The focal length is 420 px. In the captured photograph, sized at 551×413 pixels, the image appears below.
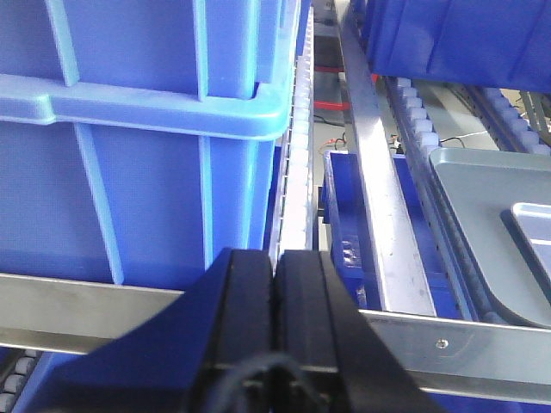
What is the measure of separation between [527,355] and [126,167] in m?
0.316

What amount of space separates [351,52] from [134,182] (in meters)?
0.647

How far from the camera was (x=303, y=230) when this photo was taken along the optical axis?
1.426 ft

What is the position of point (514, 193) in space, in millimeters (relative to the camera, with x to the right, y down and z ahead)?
(258, 6, 445)

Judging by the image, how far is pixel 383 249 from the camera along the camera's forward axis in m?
0.370

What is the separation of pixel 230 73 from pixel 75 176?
118 mm

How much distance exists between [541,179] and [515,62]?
0.293 meters

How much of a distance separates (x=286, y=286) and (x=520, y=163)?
49.0cm

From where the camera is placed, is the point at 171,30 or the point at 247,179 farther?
the point at 247,179

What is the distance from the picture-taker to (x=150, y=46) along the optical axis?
211 mm

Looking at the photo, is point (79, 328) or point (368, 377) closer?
point (368, 377)

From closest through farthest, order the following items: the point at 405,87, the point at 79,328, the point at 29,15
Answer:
1. the point at 29,15
2. the point at 79,328
3. the point at 405,87

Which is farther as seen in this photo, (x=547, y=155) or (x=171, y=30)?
(x=547, y=155)

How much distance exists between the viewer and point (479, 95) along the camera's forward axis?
2.309 ft

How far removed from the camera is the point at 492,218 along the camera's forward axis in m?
0.409

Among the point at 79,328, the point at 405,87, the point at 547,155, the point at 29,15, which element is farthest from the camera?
the point at 405,87

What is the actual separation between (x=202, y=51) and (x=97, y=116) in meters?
0.063

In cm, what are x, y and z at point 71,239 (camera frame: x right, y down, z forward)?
(-13.3, 3.6, 29.5)

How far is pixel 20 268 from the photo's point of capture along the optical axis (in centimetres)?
31.8

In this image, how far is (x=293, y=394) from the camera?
70 millimetres

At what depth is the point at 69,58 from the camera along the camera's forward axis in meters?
0.214

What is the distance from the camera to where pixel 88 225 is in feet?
0.934

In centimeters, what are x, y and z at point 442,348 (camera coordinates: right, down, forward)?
(13.3, 12.0, 32.1)
